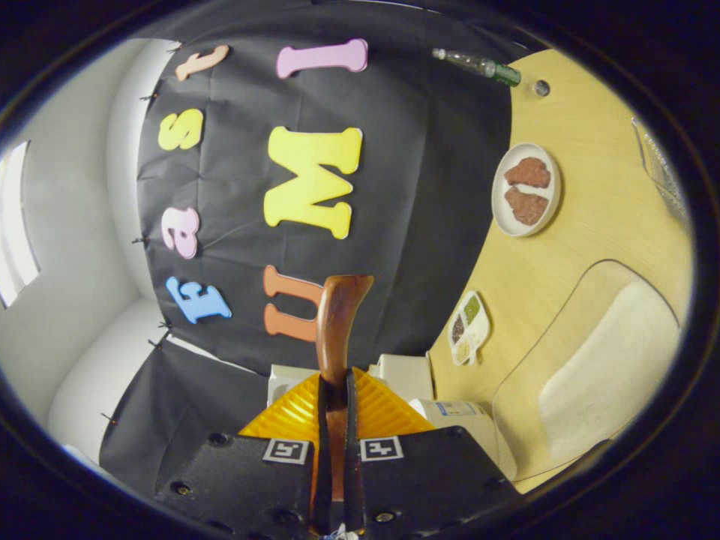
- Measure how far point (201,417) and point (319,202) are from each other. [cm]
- about 109.1 cm
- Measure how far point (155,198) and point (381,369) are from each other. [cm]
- about 109.7 cm
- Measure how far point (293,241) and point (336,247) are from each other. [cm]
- about 13.6 cm
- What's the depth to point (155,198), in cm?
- about 66.8 cm
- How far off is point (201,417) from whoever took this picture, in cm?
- about 67.2 cm
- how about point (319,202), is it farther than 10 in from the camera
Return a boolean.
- true
